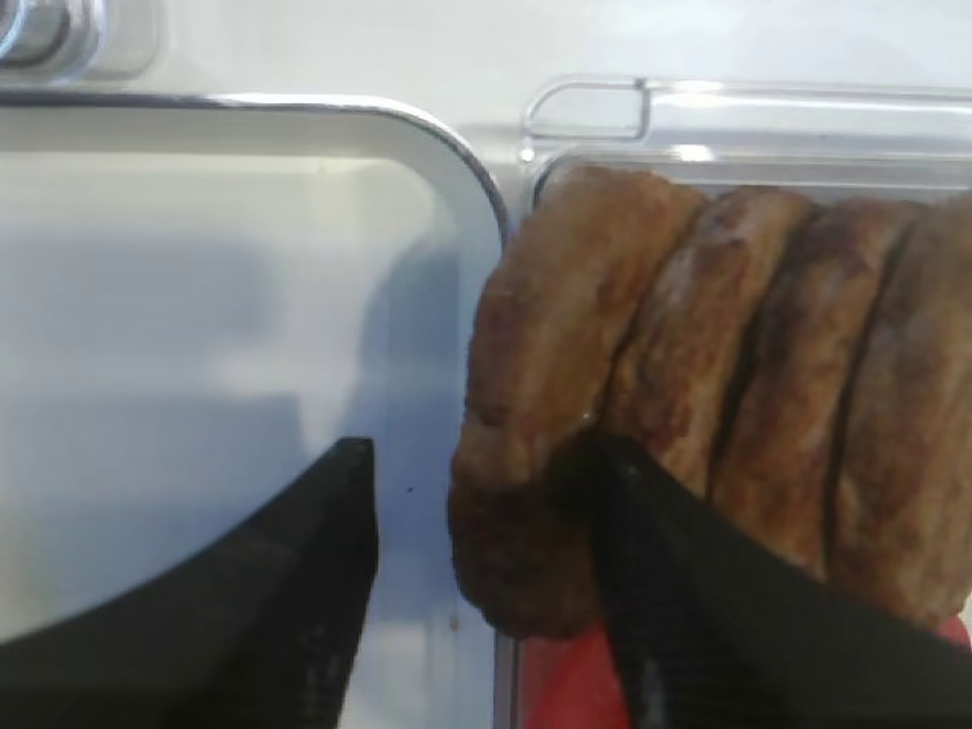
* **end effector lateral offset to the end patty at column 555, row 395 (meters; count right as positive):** 0.010
